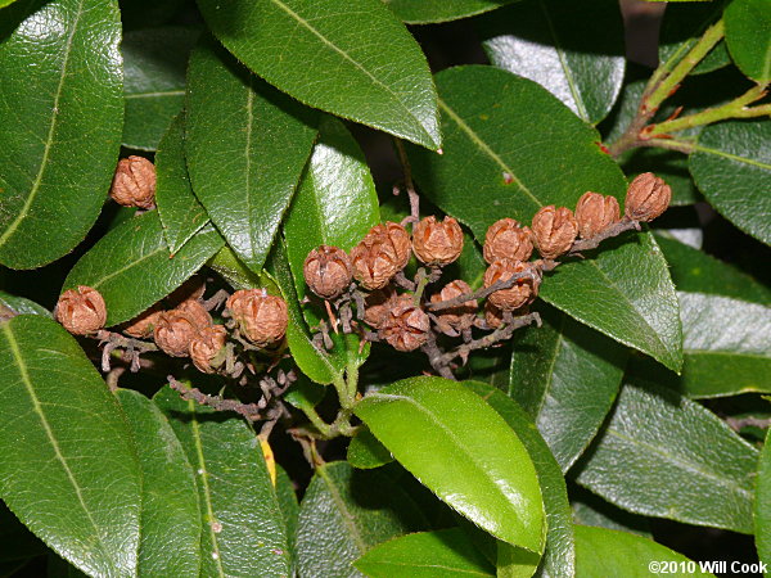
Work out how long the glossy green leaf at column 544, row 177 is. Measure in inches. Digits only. 1.7
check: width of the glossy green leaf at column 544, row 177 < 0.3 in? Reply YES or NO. NO
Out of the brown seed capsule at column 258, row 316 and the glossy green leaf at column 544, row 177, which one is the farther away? glossy green leaf
